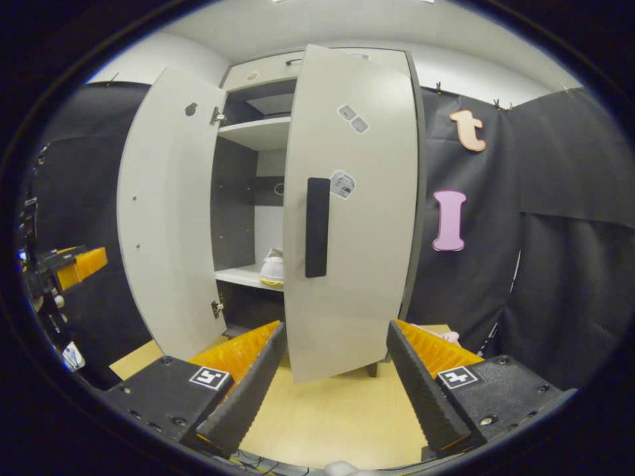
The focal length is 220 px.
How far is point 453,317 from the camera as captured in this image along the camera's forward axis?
2.815 feet

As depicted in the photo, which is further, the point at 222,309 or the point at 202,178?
the point at 222,309

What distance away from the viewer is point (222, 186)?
21.52 inches

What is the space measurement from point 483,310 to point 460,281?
0.892ft

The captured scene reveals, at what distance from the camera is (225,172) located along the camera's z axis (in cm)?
54.7

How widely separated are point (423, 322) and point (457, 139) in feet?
3.588

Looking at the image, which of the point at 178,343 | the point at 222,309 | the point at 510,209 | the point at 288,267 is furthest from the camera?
the point at 510,209

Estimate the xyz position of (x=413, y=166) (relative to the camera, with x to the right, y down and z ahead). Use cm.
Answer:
(18.3, -16.0, 36.1)

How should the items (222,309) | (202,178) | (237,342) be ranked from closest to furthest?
(237,342) < (202,178) < (222,309)

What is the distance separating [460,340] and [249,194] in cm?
133.4

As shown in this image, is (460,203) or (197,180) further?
(460,203)

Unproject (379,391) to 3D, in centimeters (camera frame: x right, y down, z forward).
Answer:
(16.4, 48.8, 42.7)

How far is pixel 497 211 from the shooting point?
0.752m

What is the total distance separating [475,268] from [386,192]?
829 millimetres

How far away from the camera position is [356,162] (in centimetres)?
32.5

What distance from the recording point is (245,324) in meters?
0.594

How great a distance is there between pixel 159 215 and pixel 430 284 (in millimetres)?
1059

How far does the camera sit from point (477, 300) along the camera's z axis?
81.1 centimetres

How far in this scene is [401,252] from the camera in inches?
15.29

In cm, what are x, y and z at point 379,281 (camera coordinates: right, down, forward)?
(11.6, 9.4, 38.0)

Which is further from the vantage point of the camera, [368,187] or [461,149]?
[461,149]

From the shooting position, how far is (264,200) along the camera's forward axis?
74.5 centimetres

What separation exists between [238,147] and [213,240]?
342mm
